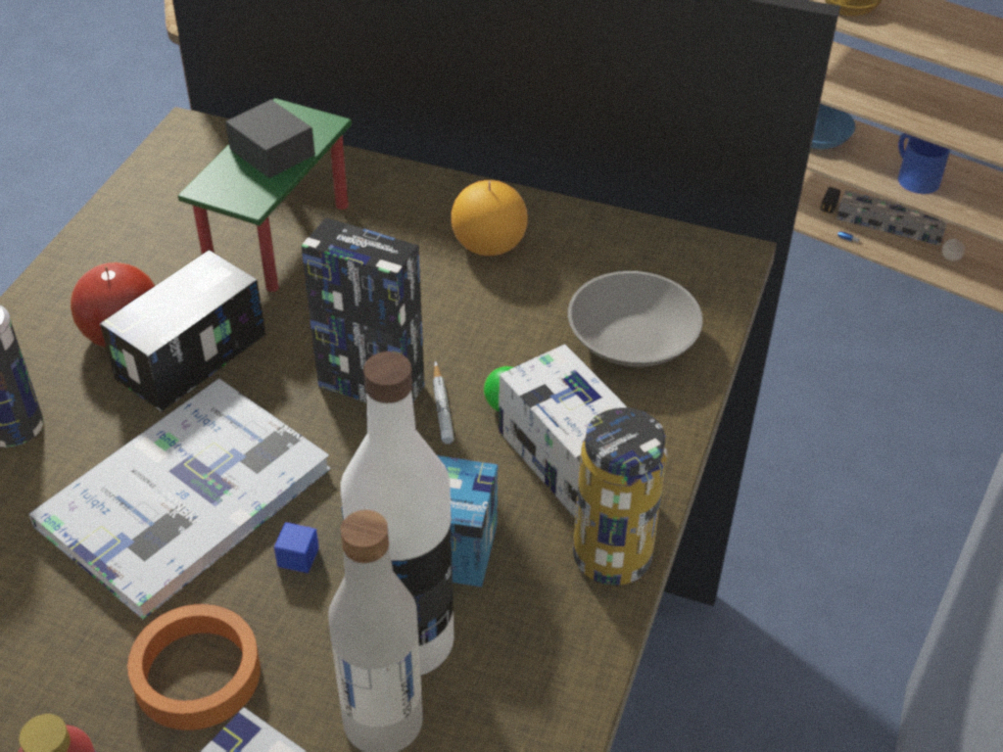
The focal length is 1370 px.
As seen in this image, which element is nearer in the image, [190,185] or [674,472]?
[674,472]

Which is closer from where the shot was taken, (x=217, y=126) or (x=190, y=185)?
(x=190, y=185)

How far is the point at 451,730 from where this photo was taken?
102.5 cm

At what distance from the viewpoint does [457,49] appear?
146.0 centimetres

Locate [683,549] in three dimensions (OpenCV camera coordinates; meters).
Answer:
(0.253, 0.242, 1.904)

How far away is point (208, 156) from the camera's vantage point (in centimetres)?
152.4

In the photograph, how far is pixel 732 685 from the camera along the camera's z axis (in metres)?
1.876

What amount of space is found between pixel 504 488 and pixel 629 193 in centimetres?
46.1

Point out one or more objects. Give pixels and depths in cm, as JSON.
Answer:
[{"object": "book", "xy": [179, 495], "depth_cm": 115.7}, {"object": "box", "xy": [361, 304], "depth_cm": 117.1}]

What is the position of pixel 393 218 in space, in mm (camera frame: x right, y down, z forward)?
(-115, -167, 1450)

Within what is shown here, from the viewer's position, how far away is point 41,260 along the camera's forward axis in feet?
4.581

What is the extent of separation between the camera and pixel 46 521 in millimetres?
1137

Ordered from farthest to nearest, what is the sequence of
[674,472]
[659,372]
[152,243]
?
[152,243] → [659,372] → [674,472]

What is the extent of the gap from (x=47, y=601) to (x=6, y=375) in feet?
0.651

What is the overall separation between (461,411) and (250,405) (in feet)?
0.628

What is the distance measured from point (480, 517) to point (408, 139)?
2.084 ft

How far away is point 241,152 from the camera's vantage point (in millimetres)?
1345

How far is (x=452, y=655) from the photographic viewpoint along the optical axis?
107.1 centimetres
